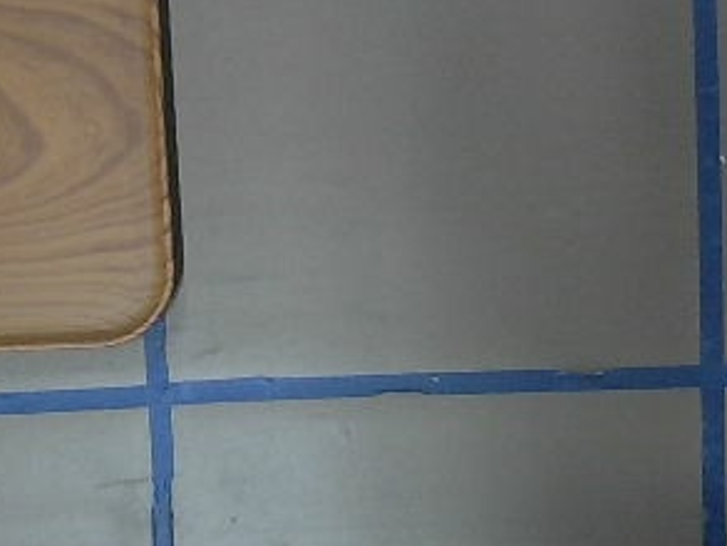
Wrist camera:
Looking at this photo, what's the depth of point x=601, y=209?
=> about 0.512 meters
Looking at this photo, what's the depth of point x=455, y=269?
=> about 0.512 meters
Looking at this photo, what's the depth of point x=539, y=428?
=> about 0.510 meters
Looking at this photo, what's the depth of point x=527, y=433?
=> about 0.510 meters
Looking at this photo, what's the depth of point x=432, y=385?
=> about 0.510 meters
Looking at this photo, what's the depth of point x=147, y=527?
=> about 0.510 meters
